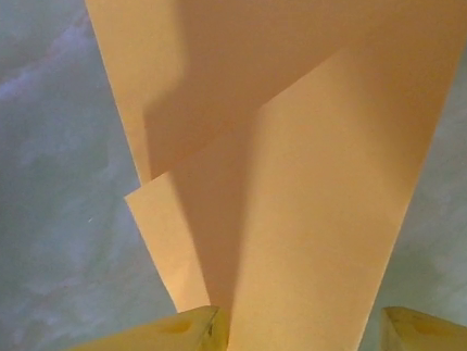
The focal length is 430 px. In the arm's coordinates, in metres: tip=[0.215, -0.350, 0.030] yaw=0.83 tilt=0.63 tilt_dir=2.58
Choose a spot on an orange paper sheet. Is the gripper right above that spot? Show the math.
Orange paper sheet: pixel (282, 113)
Where the gripper would land: (302, 299)
Offset right in the image ≈ -0.006 m
Offset up in the image ≈ 0.043 m
Image right, in the arm's axes = (cos(yaw), sin(yaw)) = (cos(0.83), sin(0.83)) = (0.675, 0.738)
Image up, in the arm's axes = (-sin(yaw), cos(yaw)) = (-0.738, 0.675)
Move = offset right × image right + offset up × image up = -0.006 × (0.675, 0.738) + 0.043 × (-0.738, 0.675) = (-0.036, 0.025) m
New position = tip + move = (0.215, -0.350) + (-0.036, 0.025) = (0.179, -0.325) m
Distance to move = √((-0.036)² + 0.025²) = 0.044 m
Lined up (within 0.02 m)? 0.044 ≥ 0.02, so no
